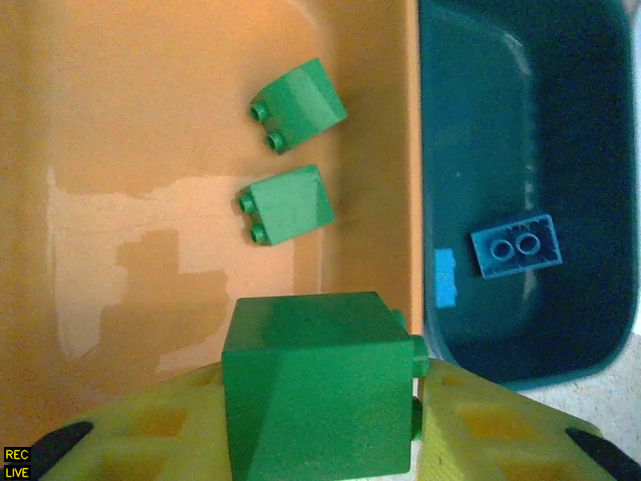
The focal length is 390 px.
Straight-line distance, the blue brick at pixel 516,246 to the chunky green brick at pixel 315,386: 0.22 m.
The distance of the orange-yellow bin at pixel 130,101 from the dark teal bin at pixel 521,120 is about 0.26 m.
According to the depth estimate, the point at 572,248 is 0.27 m from the camera.
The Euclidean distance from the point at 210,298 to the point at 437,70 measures 0.20 m.
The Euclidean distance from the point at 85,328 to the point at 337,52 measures 0.18 m.
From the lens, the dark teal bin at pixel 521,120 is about 0.29 m away.
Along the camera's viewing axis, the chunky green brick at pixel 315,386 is 0.07 m out.
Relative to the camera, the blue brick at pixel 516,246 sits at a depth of 0.25 m.
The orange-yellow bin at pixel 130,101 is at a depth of 0.18 m.
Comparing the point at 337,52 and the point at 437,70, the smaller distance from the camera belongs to the point at 337,52.
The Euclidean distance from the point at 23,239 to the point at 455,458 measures 0.17 m.
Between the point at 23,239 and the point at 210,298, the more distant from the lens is the point at 210,298.
